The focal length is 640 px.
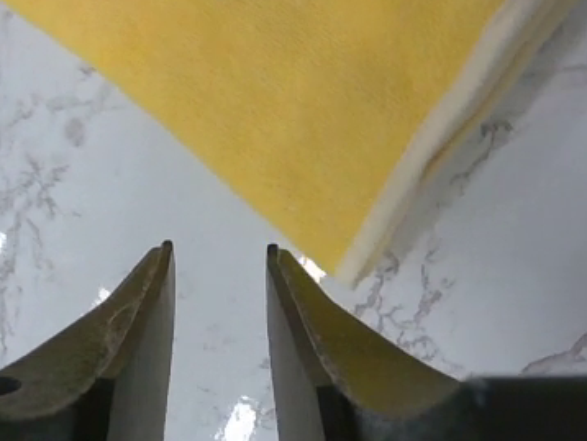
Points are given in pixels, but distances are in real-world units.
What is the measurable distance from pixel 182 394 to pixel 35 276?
0.100 metres

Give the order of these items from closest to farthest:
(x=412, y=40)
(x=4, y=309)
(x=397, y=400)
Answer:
(x=397, y=400) → (x=412, y=40) → (x=4, y=309)

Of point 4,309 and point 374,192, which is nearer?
point 374,192

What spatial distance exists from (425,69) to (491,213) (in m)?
0.052

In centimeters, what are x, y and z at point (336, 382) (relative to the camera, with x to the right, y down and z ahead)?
(0.5, 1.9, 7.6)

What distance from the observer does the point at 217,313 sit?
0.258 meters

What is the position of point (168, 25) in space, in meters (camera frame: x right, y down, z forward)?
(-0.045, -0.071, 0.225)

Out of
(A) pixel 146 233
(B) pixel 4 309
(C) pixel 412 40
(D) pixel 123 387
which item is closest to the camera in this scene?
(D) pixel 123 387

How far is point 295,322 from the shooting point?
0.101 m

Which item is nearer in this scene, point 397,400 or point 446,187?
point 397,400

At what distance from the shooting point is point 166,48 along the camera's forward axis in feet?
0.741

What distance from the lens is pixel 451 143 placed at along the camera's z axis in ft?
0.630

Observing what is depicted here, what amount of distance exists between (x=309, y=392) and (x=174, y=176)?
0.194m

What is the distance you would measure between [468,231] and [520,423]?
0.579 ft

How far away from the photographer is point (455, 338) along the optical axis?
21.3cm

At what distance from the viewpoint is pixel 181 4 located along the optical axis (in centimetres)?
22.1

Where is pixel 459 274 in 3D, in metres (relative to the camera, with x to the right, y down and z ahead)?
(0.052, 0.017, 0.209)

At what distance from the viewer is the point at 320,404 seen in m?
0.068

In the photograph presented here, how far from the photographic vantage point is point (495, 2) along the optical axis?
0.163 meters

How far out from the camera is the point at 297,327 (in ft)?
0.322

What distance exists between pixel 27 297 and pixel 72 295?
35 millimetres

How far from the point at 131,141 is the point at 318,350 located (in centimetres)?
19.8

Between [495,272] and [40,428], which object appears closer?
[40,428]
